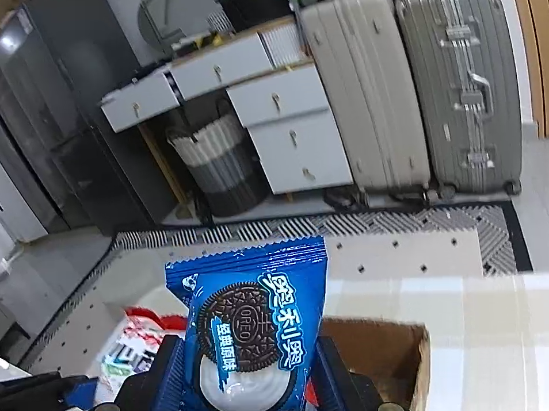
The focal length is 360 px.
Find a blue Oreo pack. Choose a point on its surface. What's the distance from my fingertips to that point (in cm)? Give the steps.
Where the fingertips would meet: pixel (249, 355), depth ≈ 12.9 cm
Blue Oreo pack: pixel (254, 303), depth ≈ 12.1 cm
Ahead = object depth - fingertip depth = 12.1 - 12.9 = -0.8 cm
Right of the fingertips ≈ 0.2 cm
Down from the fingertips ≈ -2.1 cm
Straight-line distance = √(ahead² + right² + down²) = √((-0.8)² + 0.2² + (-2.1)²) = 2.3 cm
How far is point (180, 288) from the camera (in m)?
0.138
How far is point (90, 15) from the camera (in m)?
1.597
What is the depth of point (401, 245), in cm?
115.0
